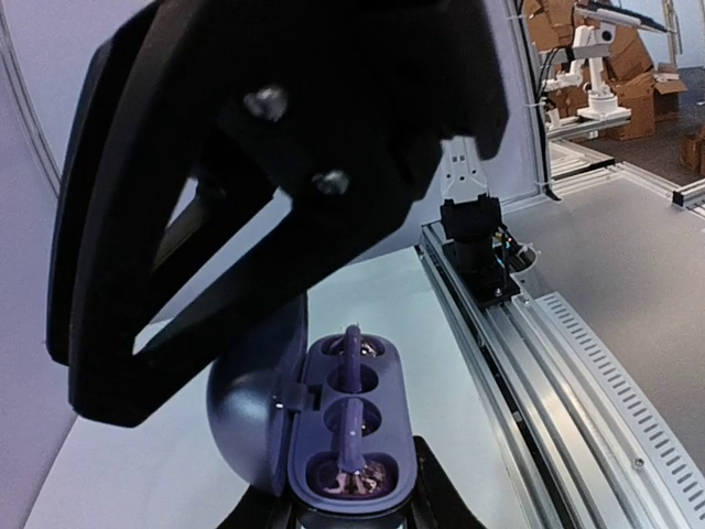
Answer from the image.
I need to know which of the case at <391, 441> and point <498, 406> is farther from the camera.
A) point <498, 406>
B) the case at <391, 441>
A) point <498, 406>
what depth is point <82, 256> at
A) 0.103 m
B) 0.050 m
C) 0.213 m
B) 0.050 m
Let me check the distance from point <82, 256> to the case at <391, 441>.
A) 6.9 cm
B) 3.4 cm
A) 6.9 cm
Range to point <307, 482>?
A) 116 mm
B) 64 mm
B) 64 mm
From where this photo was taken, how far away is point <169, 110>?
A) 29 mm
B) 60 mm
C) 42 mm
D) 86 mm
C) 42 mm
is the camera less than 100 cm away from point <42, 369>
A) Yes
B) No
A) Yes
